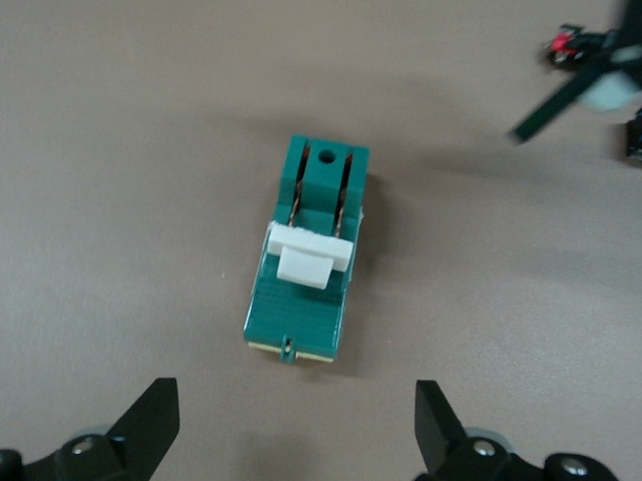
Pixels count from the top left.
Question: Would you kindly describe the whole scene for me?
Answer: A teal device with a white raised piece across it lies on a plain, light greyish-beige surface. Two black gripper fingers reach in from the bottom corners. Some blurry dark items, with a bit of red and pale blue, are partly visible at the upper right.

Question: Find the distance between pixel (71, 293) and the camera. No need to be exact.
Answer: ~21 centimeters.

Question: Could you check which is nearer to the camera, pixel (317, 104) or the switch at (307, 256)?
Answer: The switch at (307, 256).

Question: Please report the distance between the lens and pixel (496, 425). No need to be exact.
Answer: ~19 centimeters.

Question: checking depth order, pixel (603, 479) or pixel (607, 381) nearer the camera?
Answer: Pixel (603, 479).

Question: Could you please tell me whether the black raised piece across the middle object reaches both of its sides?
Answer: The raised piece across the middle object is actually white rather than black, and it reaches across to about both sides.

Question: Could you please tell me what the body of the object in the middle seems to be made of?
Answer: It seems to be made of hard plastic.

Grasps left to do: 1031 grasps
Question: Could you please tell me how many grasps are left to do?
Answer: There are 1031 grasps left to do.

